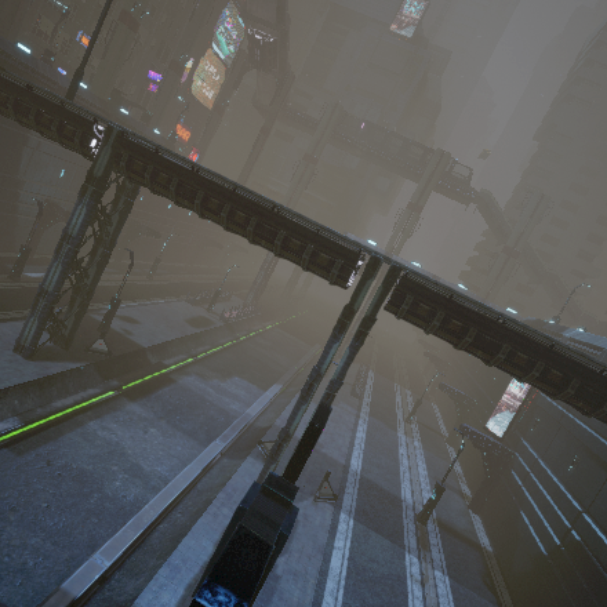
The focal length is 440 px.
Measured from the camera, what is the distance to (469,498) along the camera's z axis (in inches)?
1267

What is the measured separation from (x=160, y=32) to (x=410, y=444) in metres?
52.6

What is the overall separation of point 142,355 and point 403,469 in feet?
64.1

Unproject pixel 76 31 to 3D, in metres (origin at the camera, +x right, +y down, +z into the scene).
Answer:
(-22.39, -26.91, 42.24)

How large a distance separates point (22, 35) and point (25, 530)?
137 feet

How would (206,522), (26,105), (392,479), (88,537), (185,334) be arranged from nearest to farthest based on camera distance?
(88,537) → (206,522) → (26,105) → (392,479) → (185,334)

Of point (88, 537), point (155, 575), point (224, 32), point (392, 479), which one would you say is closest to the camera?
point (155, 575)

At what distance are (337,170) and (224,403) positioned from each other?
56.7 m

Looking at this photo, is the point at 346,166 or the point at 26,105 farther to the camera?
the point at 346,166

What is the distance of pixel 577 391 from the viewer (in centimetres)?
1662

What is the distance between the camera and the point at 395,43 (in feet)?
242

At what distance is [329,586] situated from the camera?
17.2 meters

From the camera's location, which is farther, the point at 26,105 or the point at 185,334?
the point at 185,334

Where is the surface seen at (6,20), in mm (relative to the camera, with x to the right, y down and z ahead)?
(-20466, -19531, 29367)

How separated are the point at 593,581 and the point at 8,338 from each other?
28.4 metres

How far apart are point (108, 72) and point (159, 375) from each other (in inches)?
1156

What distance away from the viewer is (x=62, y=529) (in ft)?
49.8

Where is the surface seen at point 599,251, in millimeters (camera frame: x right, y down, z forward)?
(46833, -8304, 70455)

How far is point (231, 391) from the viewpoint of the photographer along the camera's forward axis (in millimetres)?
32573

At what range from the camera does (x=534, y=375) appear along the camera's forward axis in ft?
55.2

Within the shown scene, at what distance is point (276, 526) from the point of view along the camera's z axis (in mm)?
13152

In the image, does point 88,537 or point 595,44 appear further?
point 595,44

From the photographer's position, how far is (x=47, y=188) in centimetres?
3425
